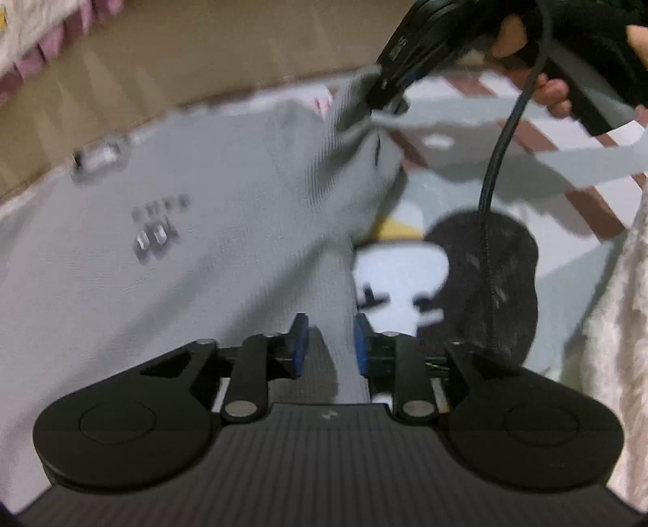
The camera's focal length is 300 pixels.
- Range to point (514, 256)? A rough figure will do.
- About 0.18 m from the camera.
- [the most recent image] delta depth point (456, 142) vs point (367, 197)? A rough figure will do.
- About 0.06 m further away.
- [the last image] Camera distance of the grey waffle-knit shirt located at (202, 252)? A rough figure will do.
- Close to 0.20 m.
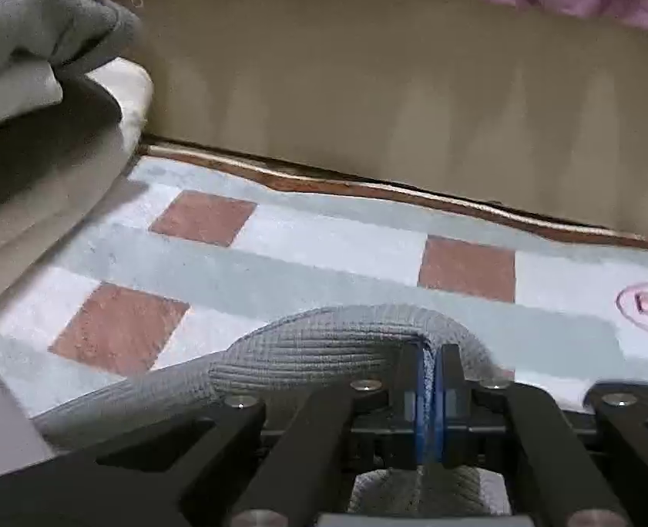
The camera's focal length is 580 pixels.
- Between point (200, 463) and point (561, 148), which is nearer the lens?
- That would be point (200, 463).
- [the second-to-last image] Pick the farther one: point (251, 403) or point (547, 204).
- Point (547, 204) is further.
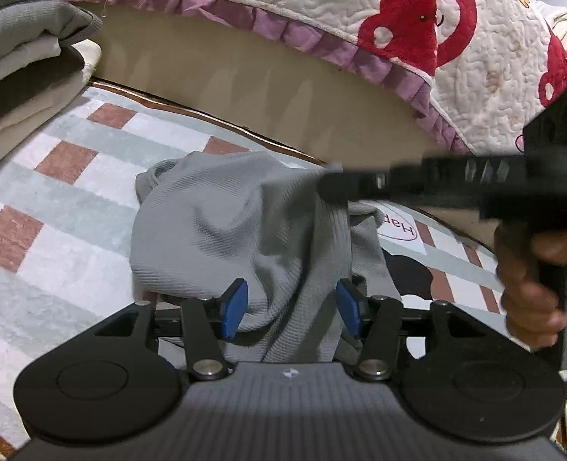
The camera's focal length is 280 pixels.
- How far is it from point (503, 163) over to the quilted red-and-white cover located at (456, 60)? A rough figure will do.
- It comes to 0.42 m.
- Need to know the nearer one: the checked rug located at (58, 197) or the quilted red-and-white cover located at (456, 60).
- The checked rug sits closer.
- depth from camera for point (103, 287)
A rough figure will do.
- I'd estimate 0.22 m.
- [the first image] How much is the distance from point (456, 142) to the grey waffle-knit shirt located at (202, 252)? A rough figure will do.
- approx 0.25 m
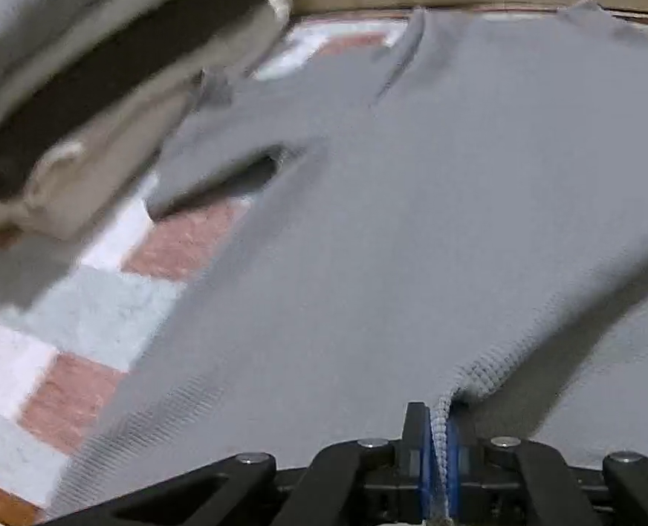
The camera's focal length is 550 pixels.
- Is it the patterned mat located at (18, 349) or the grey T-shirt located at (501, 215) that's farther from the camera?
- The patterned mat is the more distant one.
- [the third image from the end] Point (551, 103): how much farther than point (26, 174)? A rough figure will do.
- 0.07 m farther.
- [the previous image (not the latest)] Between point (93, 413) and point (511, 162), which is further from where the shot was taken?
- Point (511, 162) lies farther out.
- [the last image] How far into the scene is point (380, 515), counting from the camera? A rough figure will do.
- Close to 0.09 m.
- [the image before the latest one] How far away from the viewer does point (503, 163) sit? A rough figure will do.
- About 0.09 m.
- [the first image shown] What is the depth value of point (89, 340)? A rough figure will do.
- Roughly 0.17 m from the viewpoint.
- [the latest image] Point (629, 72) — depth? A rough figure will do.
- About 0.32 m from the camera.
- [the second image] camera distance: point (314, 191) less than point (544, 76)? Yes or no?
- No.
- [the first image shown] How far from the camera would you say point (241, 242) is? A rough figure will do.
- The depth is 0.20 m.
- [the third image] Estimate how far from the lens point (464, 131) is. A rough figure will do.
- Point (464, 131) sits about 0.44 m away.
